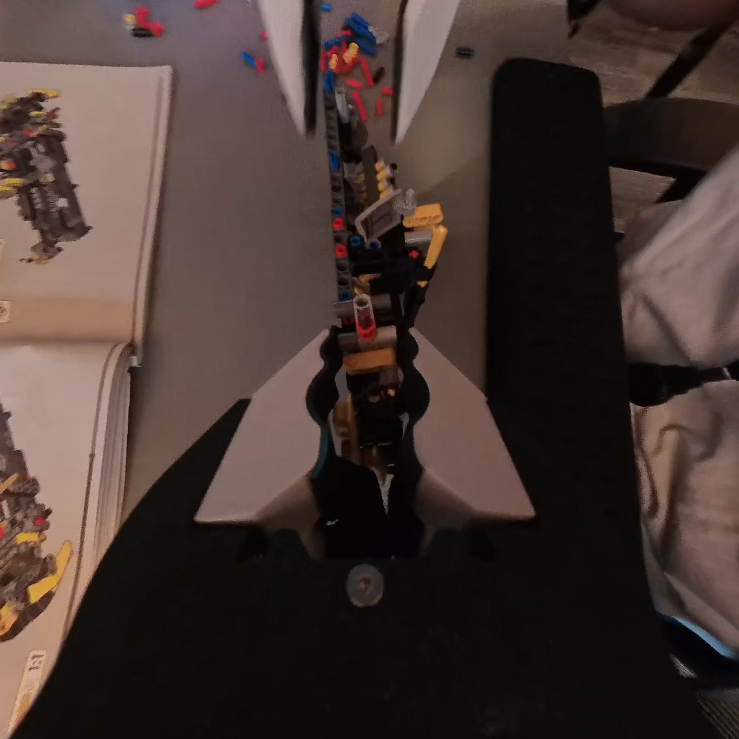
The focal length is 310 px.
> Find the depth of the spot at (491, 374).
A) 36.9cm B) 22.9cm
B
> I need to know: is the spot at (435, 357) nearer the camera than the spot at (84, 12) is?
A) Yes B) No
A
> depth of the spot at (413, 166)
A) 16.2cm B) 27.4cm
B
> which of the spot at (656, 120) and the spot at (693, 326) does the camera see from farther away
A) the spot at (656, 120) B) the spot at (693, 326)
A
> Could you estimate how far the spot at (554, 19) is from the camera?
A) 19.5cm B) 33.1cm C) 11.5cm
B
